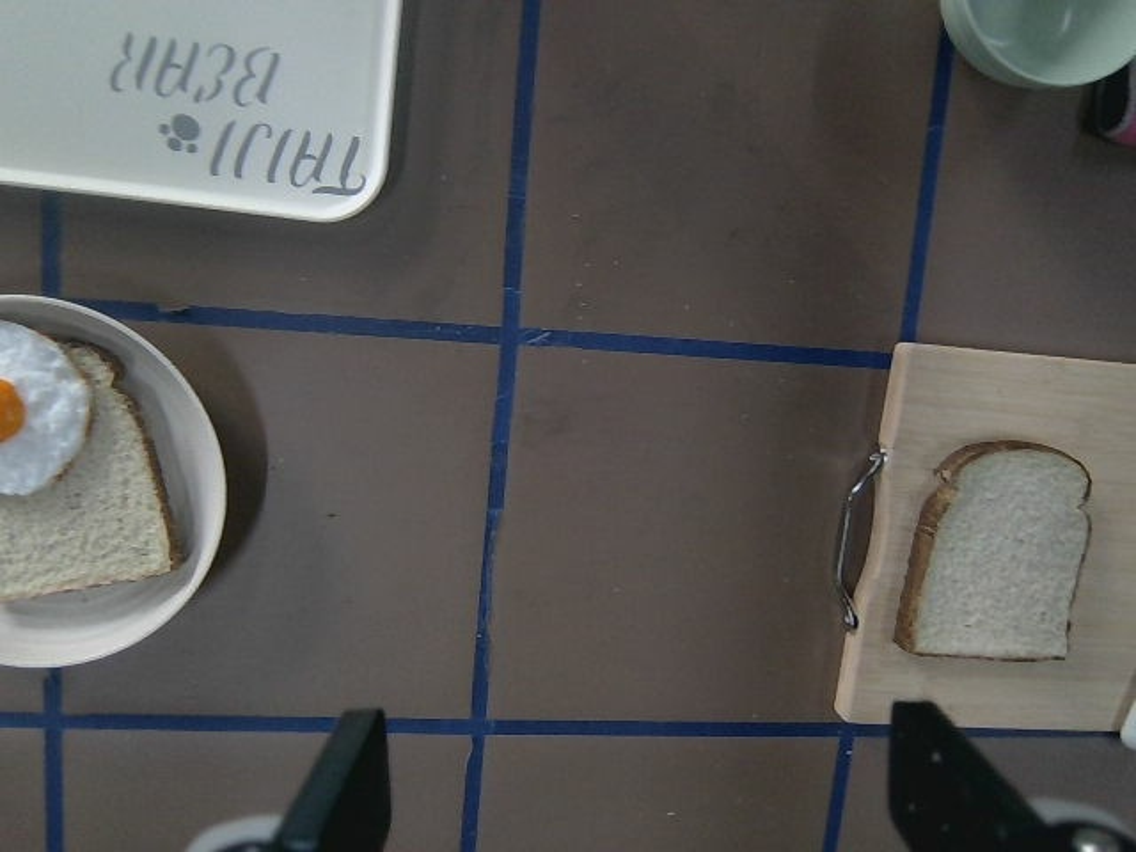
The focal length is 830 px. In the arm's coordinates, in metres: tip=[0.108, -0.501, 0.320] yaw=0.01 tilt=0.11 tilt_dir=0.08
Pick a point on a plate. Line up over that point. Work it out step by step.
Plate: at (64, 629)
Where the gripper would land: (531, 471)
Offset right in the picture ≈ -0.259 m
Offset up in the picture ≈ -0.076 m
Picture right, in the arm's axes = (cos(yaw), sin(yaw)) = (cos(0.01), sin(0.01)) = (1.000, 0.010)
Picture up, in the arm's axes = (-sin(yaw), cos(yaw)) = (-0.010, 1.000)
Move = offset right * picture right + offset up * picture up = -0.259 * (1.000, 0.010) + (-0.076) * (-0.010, 1.000) = (-0.258, -0.079) m
Goal = tip + move = (0.108, -0.501) + (-0.258, -0.079) = (-0.150, -0.580) m
Distance to move = sqrt((-0.258)^2 + (-0.079)^2) = 0.270 m
Lined up before moving (within 0.02 m)? 0.270 >= 0.02, so no
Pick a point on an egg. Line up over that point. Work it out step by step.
Egg: at (45, 394)
Where the gripper would land: (531, 471)
Offset right in the picture ≈ -0.247 m
Offset up in the picture ≈ 0.053 m
Picture right, in the arm's axes = (cos(yaw), sin(yaw)) = (cos(0.01), sin(0.01)) = (1.000, 0.010)
Picture up, in the arm's axes = (-sin(yaw), cos(yaw)) = (-0.010, 1.000)
Move = offset right * picture right + offset up * picture up = -0.247 * (1.000, 0.010) + 0.053 * (-0.010, 1.000) = (-0.248, 0.051) m
Goal = tip + move = (0.108, -0.501) + (-0.248, 0.051) = (-0.140, -0.450) m
Distance to move = sqrt((-0.248)^2 + 0.051^2) = 0.253 m
Lined up before moving (within 0.02 m)? 0.253 >= 0.02, so no
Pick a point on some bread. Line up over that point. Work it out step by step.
Bread: at (1000, 542)
Where the gripper would land: (531, 471)
Offset right in the picture ≈ 0.276 m
Offset up in the picture ≈ -0.051 m
Picture right, in the arm's axes = (cos(yaw), sin(yaw)) = (cos(0.01), sin(0.01)) = (1.000, 0.010)
Picture up, in the arm's axes = (-sin(yaw), cos(yaw)) = (-0.010, 1.000)
Move = offset right * picture right + offset up * picture up = 0.276 * (1.000, 0.010) + (-0.051) * (-0.010, 1.000) = (0.277, -0.048) m
Goal = tip + move = (0.108, -0.501) + (0.277, -0.048) = (0.385, -0.549) m
Distance to move = sqrt(0.277^2 + (-0.048)^2) = 0.281 m
Lined up before moving (within 0.02 m)? 0.281 >= 0.02, so no
